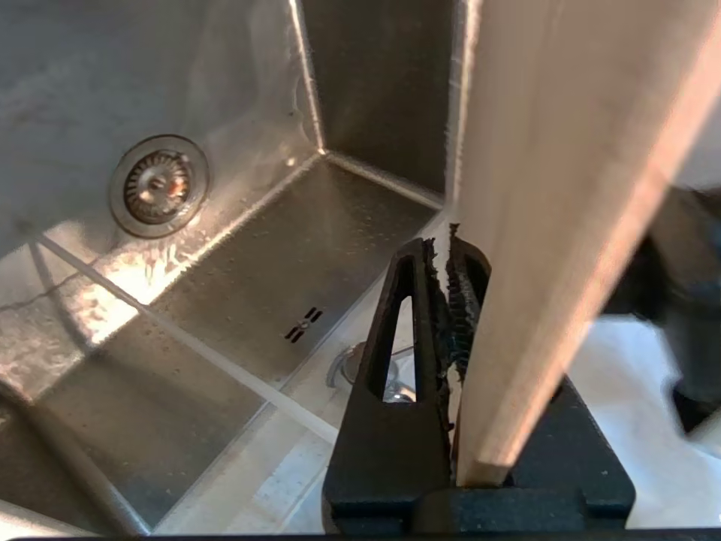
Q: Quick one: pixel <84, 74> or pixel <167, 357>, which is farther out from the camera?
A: My answer is pixel <167, 357>.
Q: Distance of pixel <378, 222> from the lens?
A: About 25.2 inches.
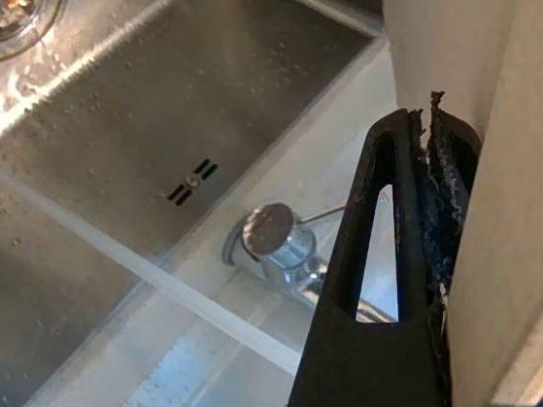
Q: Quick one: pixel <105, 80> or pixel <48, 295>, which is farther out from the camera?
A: My answer is pixel <105, 80>.
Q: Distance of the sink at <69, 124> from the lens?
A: About 23.0 inches.
